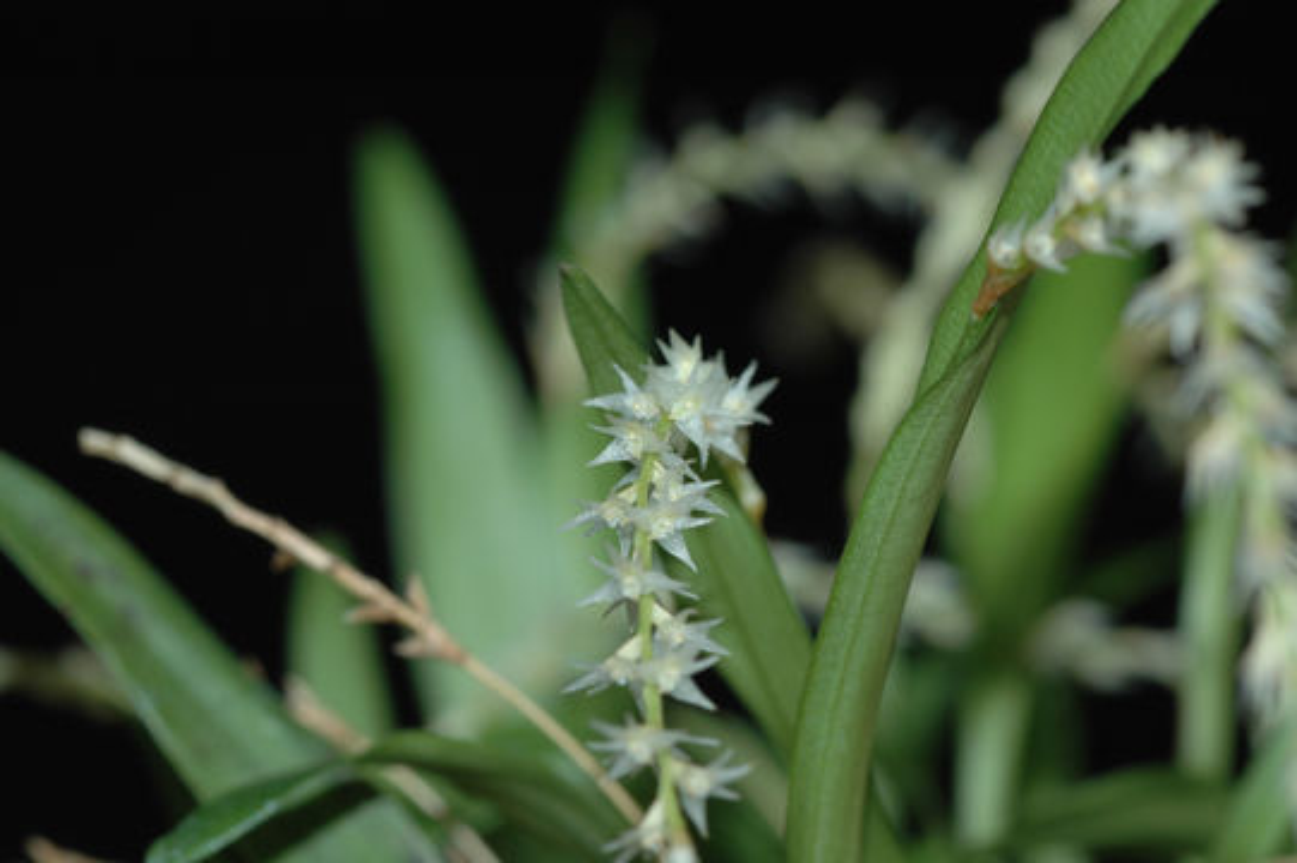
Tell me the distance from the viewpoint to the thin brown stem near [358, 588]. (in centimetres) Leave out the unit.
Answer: 17.9
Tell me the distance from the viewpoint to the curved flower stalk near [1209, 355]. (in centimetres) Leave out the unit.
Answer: 18.6
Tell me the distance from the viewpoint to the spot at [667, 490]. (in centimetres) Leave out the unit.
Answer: 15.1
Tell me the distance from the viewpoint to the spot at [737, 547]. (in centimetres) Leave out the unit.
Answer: 17.4
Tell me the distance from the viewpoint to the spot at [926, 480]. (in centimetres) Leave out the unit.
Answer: 16.1
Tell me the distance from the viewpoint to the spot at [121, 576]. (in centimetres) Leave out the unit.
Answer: 20.4
